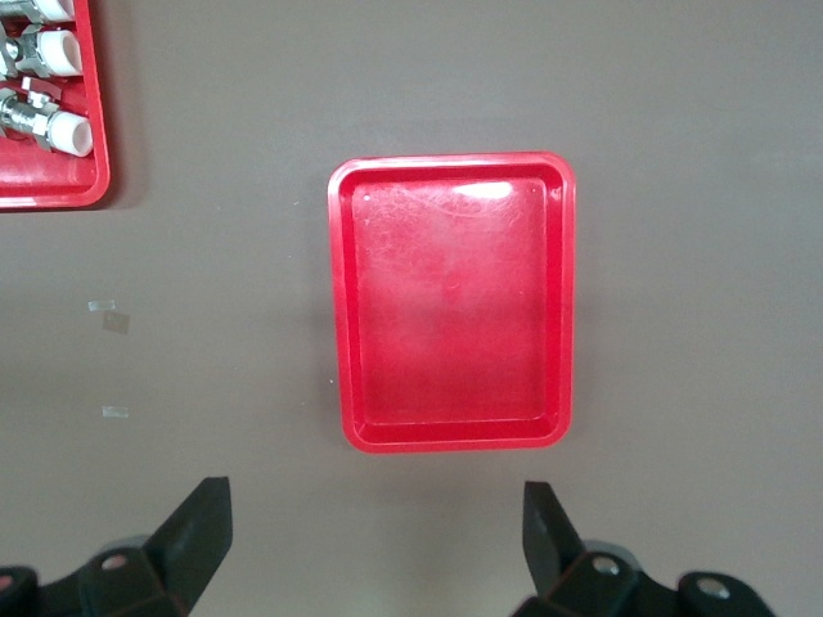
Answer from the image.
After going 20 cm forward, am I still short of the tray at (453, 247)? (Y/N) Y
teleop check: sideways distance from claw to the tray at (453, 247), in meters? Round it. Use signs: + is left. -0.06
